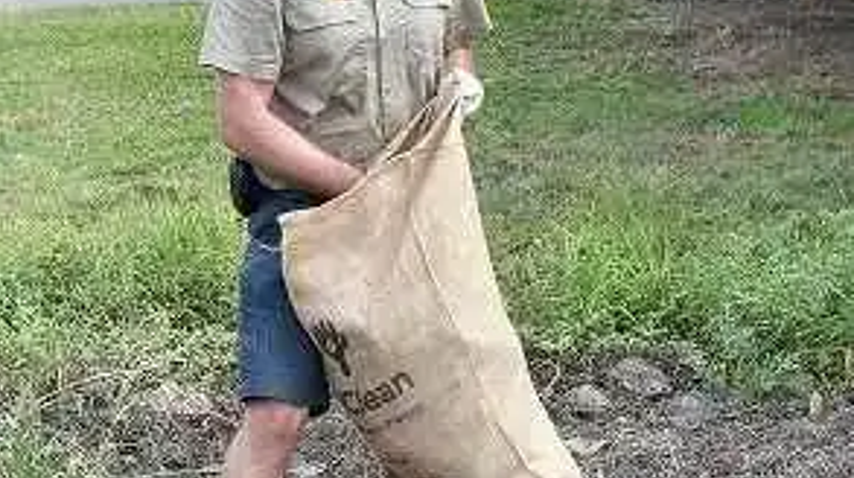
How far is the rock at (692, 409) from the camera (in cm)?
561.3
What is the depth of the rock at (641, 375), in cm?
582.8
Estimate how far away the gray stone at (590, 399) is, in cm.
569.9
